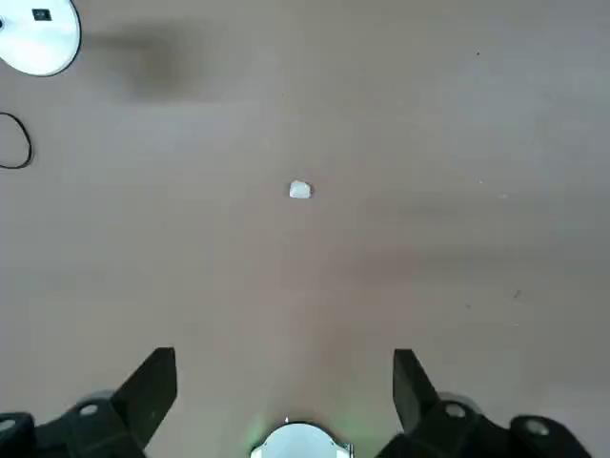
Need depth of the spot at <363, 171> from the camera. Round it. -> About 23 in
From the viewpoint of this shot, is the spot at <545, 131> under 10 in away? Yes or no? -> No
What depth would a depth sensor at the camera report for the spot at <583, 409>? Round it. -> About 27 in
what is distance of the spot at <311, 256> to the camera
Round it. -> About 25 in
